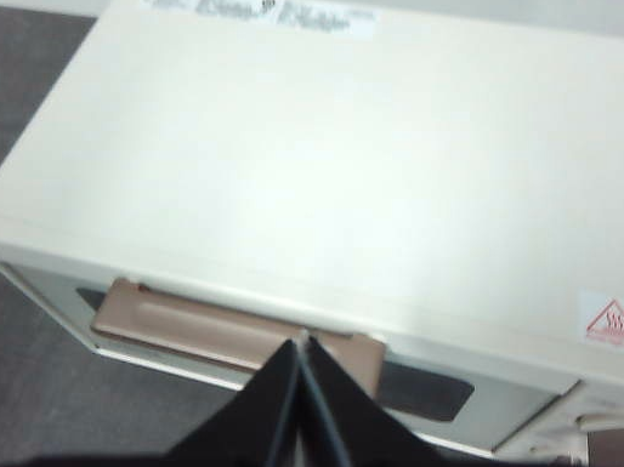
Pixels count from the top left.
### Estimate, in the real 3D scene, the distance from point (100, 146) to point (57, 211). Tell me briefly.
Point (100, 146) and point (57, 211) sit about 4.2 centimeters from each other.

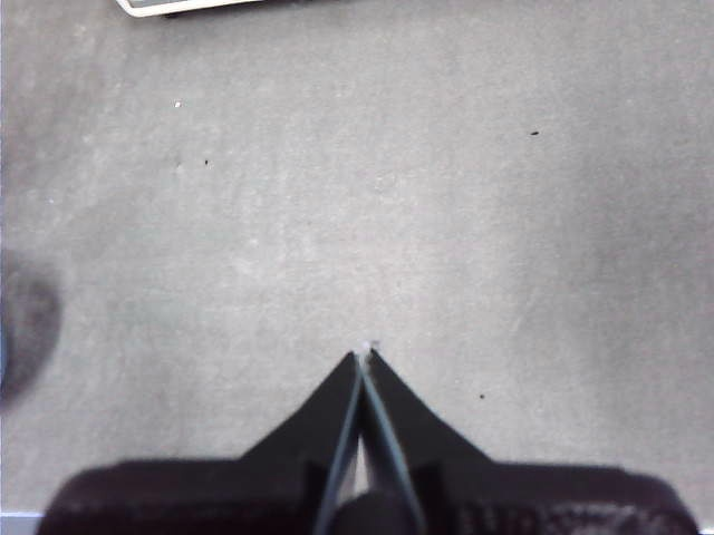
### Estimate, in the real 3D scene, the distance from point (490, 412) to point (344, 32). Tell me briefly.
Point (490, 412) and point (344, 32) sit about 31.3 centimeters from each other.

